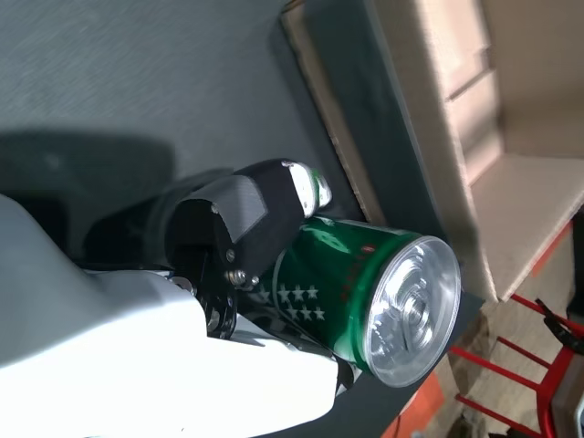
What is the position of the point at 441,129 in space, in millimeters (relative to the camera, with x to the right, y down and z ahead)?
(70, -44, 171)

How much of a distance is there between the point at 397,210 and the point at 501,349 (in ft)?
7.552

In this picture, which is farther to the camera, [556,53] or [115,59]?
[556,53]

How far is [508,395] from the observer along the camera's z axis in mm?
2230

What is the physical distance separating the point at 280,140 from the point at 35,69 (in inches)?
5.04

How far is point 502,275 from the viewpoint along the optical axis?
23.6cm

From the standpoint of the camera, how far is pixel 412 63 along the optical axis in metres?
0.161

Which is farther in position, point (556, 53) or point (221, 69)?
point (556, 53)

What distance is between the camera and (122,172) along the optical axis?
0.590 ft

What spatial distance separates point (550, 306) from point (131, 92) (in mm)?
3071

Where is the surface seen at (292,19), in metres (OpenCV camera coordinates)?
(-0.001, -0.116, 0.206)

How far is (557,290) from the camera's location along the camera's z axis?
2.537 m

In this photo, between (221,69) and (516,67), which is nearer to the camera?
(221,69)

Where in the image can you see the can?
(364, 293)

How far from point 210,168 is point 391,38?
4.51 inches

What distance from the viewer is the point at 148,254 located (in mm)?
194

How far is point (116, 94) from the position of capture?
0.172 meters

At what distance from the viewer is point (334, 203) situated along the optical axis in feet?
0.865
